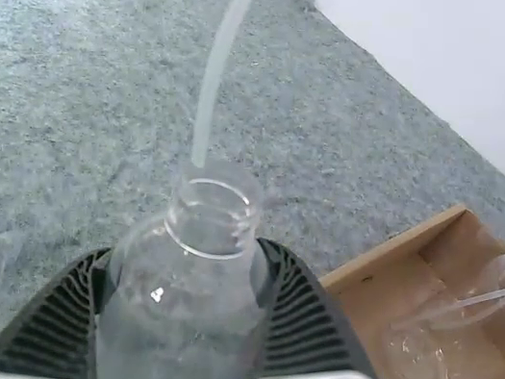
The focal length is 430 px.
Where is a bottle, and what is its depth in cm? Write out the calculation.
Pixel: (188, 298)
Opposite edges: (107, 278), (271, 278)
Size in the image = 271 - 107 = 164 px
True size ~ 4.4 cm
Depth = focal length * true size / size in the image = 430 * 4.4 / 164 = 11.5 cm
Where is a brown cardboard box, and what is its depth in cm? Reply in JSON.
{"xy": [438, 257], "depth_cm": 28.5}
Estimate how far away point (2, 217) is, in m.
0.227
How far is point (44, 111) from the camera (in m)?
0.283
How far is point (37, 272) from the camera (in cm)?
21.4
